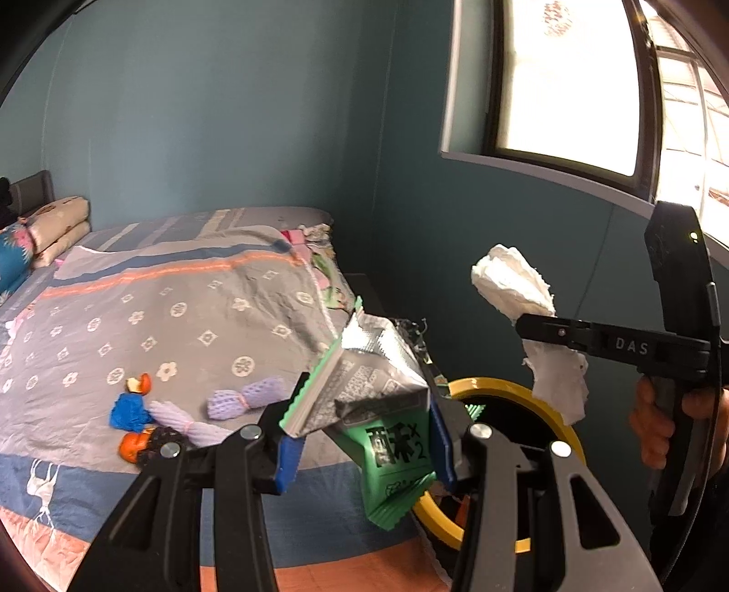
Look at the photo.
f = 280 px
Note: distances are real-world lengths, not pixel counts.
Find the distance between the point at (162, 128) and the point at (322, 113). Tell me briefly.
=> My estimate is 40.4 inches.
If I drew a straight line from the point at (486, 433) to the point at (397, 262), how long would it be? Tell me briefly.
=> Roughly 51.3 inches in a straight line.
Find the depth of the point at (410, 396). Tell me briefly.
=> The depth is 3.6 inches.
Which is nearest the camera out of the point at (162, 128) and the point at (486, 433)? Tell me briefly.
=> Going with the point at (486, 433).
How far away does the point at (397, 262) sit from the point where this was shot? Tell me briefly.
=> That's 52.9 inches.
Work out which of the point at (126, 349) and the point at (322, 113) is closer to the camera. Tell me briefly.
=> Closer: the point at (126, 349)
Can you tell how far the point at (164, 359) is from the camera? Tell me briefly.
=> Close to 17.5 inches.
